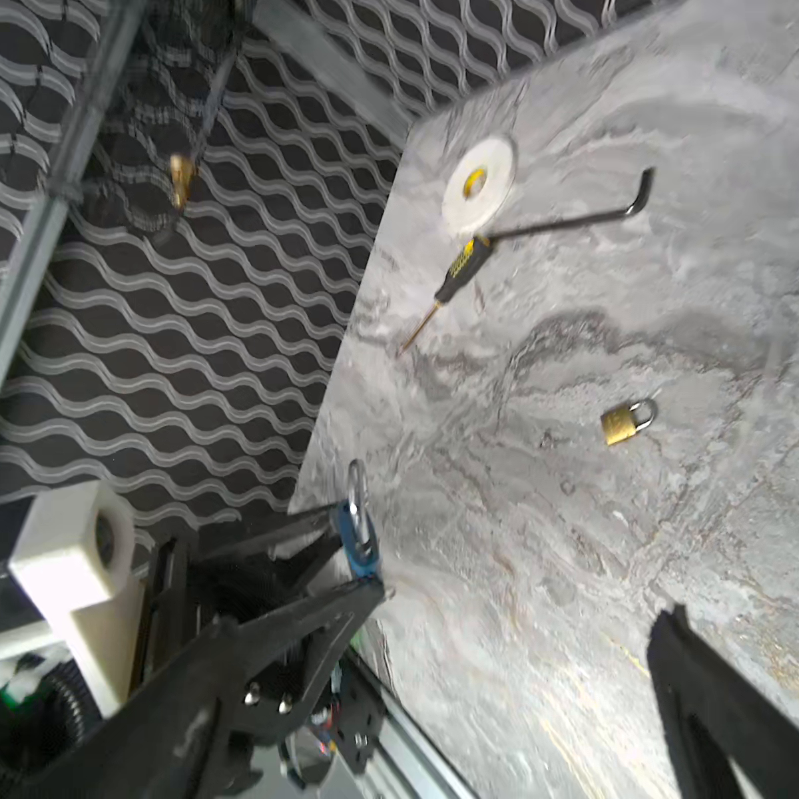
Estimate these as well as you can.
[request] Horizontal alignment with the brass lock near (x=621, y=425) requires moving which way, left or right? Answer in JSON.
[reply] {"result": "right"}
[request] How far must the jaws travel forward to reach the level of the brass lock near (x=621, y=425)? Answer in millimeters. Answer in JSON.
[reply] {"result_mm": 241}
